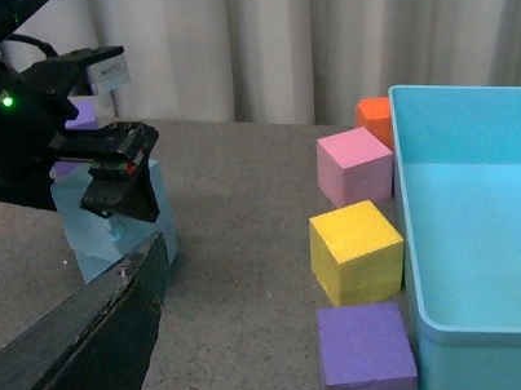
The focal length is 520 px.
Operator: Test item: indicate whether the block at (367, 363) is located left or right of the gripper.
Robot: That's right.
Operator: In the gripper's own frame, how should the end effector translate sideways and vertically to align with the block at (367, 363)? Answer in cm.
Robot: Move 1.7 cm to the right and 21.6 cm down.
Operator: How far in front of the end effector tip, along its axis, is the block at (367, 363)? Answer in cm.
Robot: About 12.9 cm along the axis.
